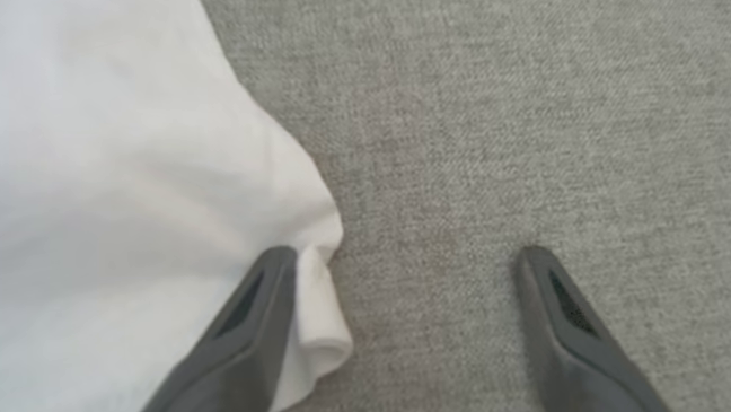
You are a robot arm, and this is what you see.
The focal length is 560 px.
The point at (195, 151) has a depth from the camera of 3.6 inches.
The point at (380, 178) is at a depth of 4.2 inches.
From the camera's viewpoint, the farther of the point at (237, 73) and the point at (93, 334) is the point at (237, 73).
